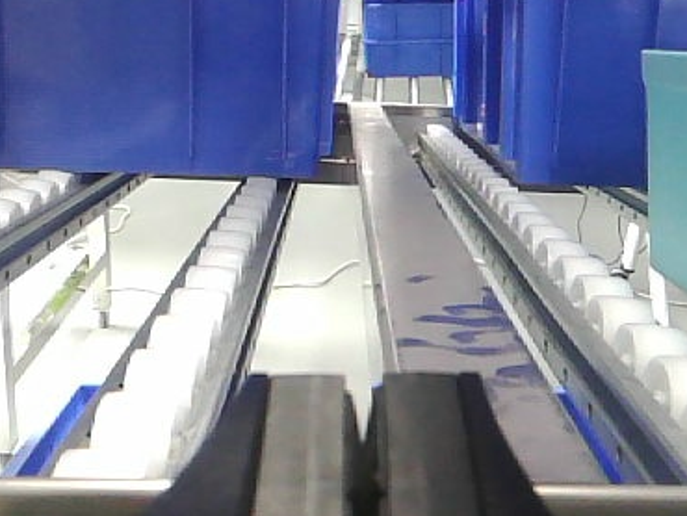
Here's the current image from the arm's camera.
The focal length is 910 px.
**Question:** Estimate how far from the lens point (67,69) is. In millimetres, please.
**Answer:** ~626 millimetres.

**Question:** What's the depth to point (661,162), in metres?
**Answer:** ~0.439 metres.

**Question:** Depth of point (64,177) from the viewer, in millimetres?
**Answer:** ~697 millimetres.

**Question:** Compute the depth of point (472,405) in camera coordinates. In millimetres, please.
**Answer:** ~106 millimetres.

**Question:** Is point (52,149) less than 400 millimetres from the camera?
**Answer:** No.

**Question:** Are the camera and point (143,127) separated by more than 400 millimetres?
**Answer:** Yes.

